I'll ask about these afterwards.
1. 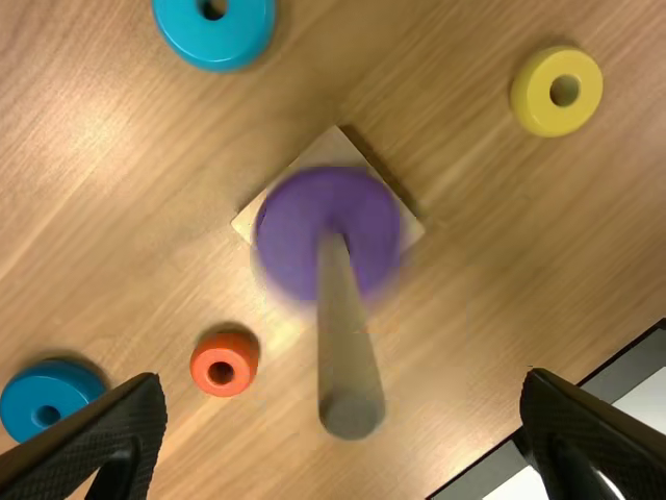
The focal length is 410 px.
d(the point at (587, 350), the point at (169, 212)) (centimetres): 30.8
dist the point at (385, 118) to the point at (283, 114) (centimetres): 6.1
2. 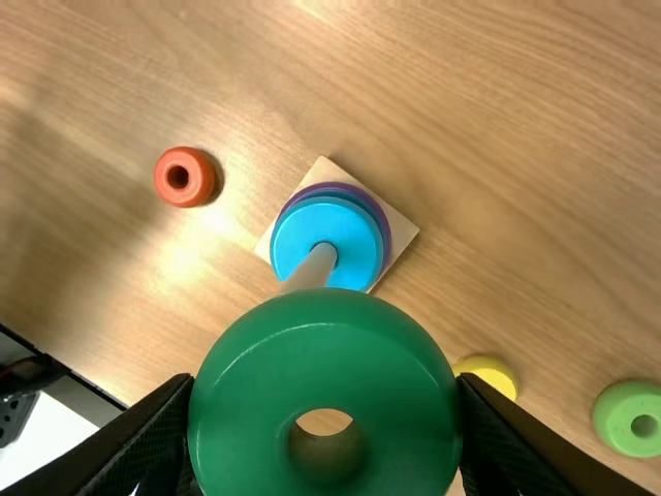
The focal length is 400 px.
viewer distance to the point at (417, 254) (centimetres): 29.2
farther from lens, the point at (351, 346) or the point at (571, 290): point at (571, 290)
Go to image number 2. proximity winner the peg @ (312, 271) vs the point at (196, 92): peg @ (312, 271)
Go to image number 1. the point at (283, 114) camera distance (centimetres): 24.1
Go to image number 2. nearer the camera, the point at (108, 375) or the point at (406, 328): point at (406, 328)
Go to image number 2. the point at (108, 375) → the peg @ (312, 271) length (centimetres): 26.2
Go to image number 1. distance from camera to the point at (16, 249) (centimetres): 25.6
